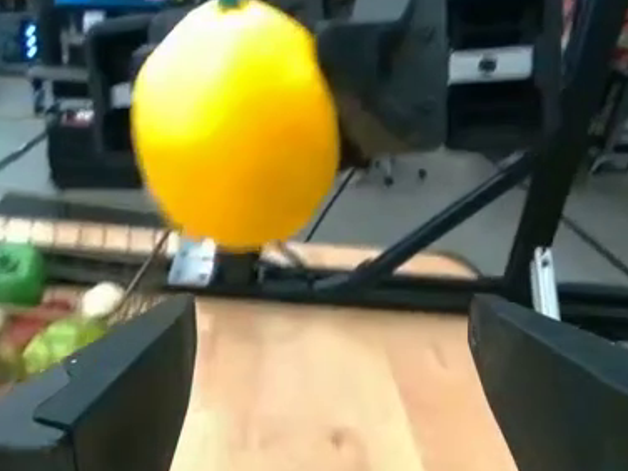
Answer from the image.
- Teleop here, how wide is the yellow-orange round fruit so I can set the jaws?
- 50 millimeters
